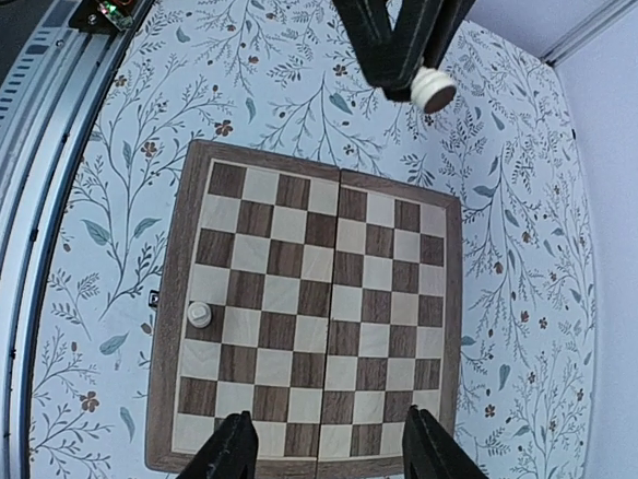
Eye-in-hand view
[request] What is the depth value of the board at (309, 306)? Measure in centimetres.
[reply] 31 centimeters
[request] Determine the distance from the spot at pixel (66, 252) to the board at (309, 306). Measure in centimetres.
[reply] 22 centimeters
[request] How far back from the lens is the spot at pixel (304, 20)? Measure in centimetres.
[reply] 42 centimeters
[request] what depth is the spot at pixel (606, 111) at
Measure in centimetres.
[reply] 50 centimeters
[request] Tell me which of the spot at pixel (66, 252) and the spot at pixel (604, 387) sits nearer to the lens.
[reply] the spot at pixel (66, 252)
